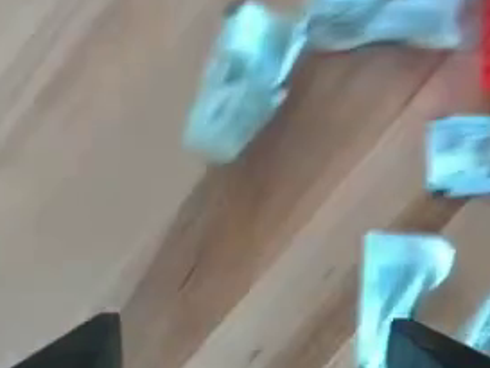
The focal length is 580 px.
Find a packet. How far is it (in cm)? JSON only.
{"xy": [261, 43], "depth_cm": 22.3}
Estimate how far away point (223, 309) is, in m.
0.235
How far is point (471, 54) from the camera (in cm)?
22.7
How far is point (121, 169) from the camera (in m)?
0.230
